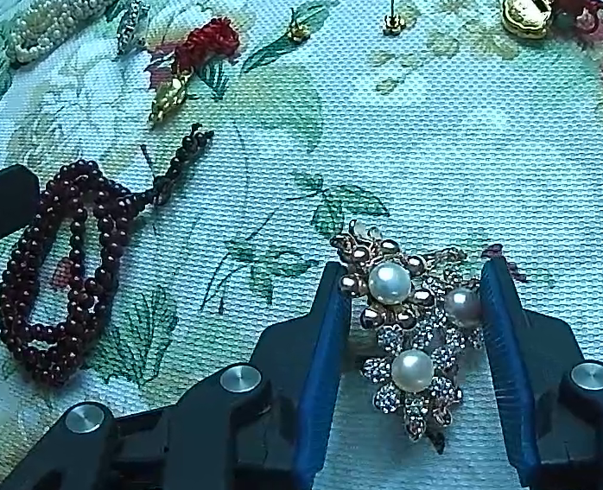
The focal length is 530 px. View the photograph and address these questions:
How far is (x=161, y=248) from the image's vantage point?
16.4 centimetres

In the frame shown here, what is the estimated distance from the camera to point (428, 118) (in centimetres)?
15.5

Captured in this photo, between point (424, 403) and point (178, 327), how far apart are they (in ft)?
0.242

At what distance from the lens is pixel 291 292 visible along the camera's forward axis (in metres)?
0.147

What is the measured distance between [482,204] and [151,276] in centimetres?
10.1

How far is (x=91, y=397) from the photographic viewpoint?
152 mm

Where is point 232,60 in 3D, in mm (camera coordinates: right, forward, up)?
(-27, 187, 67)

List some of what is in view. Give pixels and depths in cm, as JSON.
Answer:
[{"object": "pearl flower brooch", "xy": [410, 329], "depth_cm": 11.4}]

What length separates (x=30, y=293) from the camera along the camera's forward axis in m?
0.169

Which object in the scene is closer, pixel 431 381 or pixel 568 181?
pixel 431 381

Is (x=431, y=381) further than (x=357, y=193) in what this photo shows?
No

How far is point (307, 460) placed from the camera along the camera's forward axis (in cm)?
7.3

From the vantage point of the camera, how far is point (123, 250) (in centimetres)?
16.8

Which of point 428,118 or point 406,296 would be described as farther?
point 428,118

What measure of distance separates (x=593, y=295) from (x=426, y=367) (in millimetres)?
51

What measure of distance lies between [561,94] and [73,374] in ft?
0.583

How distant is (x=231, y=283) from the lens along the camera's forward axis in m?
0.153

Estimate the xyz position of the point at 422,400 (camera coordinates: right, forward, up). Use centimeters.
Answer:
(2.6, 11.7, -3.6)
